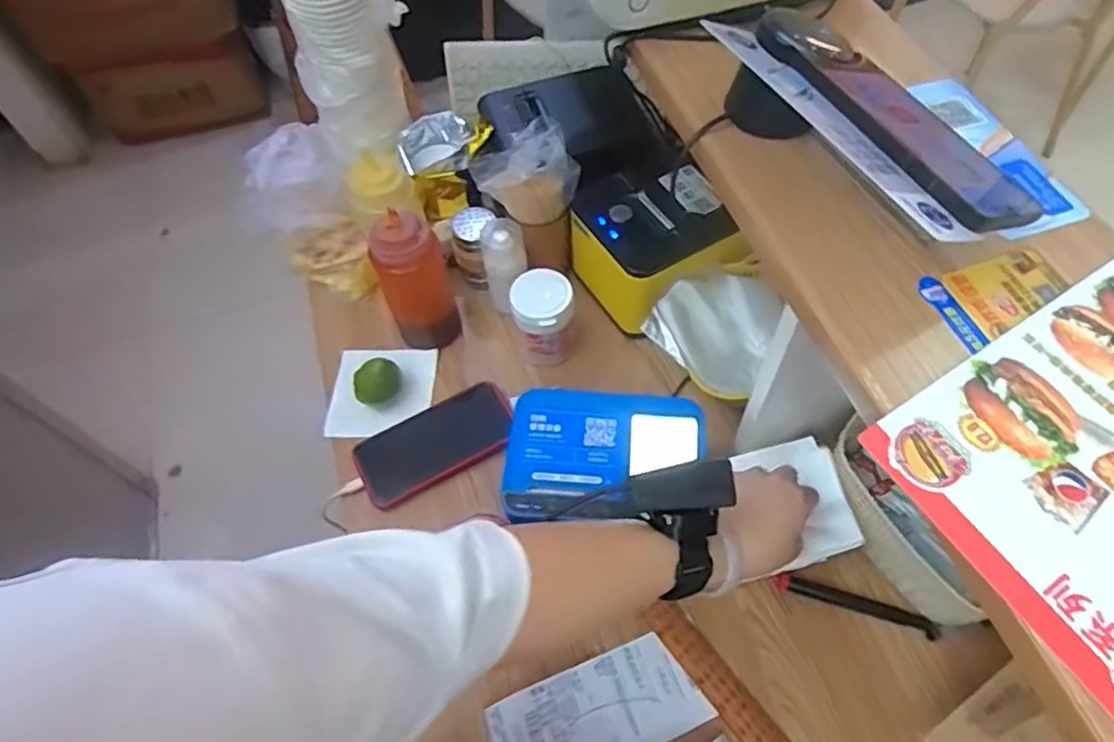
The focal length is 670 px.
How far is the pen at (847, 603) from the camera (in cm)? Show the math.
Opposite edges: (776, 576), (941, 632)
True size parallel to the image plane ≈ 15.5 cm
Size in pixels = √((941 − 776)² + (632 − 576)²) = 174 px
Distance from the camera = focal length × true size ÷ size in pixels = 670 × 15.5 ÷ 174 = 59.7 cm
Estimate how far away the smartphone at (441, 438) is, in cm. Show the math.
Opposite edges: (361, 480), (510, 403)
True size parallel to the image plane ≈ 17.2 cm
Size in pixels = √((510 − 361)² + (480 − 403)²) = 168 px
Distance from the camera = focal length × true size ÷ size in pixels = 670 × 17.2 ÷ 168 = 68.6 cm
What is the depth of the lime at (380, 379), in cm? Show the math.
Opposite edges: (377, 356), (377, 406)
True size parallel to the image plane ≈ 5.2 cm
Size in pixels = 406 − 356 = 50 px
Distance from the camera = focal length × true size ÷ size in pixels = 670 × 5.2 ÷ 50 = 69.7 cm
